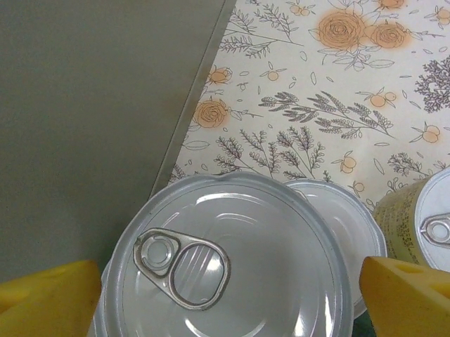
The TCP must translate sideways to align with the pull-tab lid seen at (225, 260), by 0.002 m to the left.
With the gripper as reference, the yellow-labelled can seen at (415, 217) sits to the right.
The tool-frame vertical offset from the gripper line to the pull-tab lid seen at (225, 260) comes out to 0.010 m up.
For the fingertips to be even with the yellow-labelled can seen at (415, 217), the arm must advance 0.047 m.
